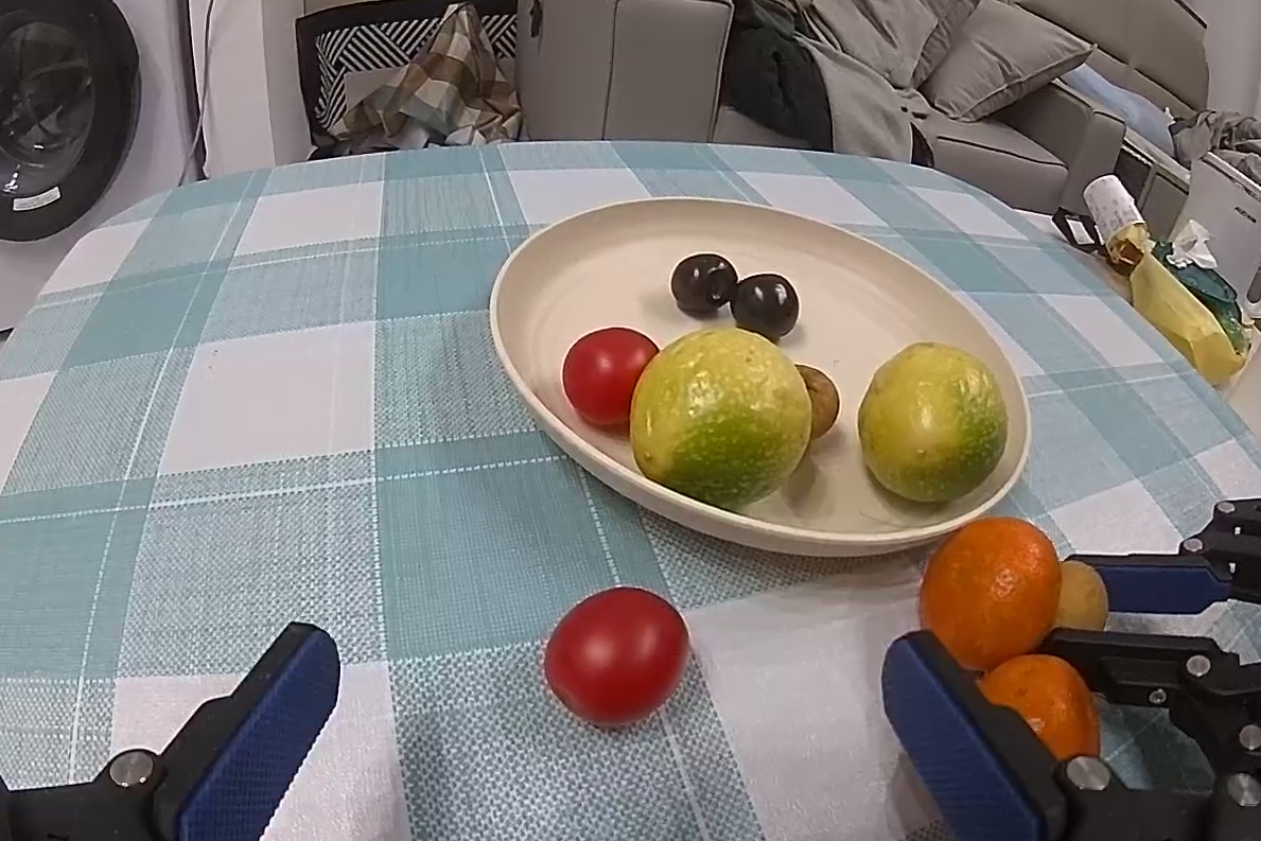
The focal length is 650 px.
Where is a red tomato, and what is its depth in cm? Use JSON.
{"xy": [617, 654], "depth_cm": 12.5}
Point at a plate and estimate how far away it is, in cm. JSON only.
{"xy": [522, 308], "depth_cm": 22.6}
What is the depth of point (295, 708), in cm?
8.9
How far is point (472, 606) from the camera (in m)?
0.158
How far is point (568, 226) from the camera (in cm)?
25.6
